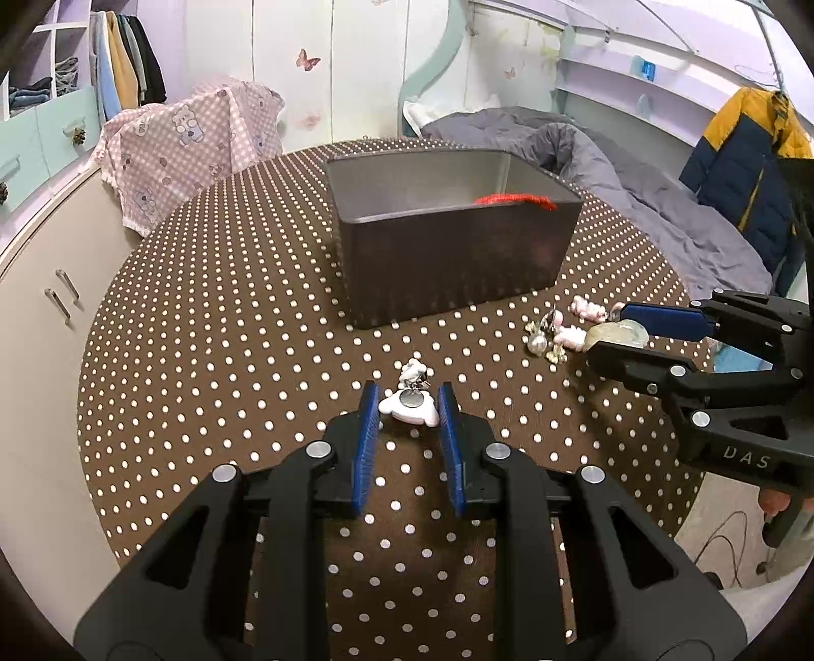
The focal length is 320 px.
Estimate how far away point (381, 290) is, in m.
0.15
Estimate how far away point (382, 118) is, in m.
1.45
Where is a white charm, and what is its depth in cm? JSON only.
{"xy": [413, 407], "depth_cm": 11.7}
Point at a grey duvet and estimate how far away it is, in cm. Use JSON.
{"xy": [645, 205], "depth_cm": 85.7}
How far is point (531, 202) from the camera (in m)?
0.14
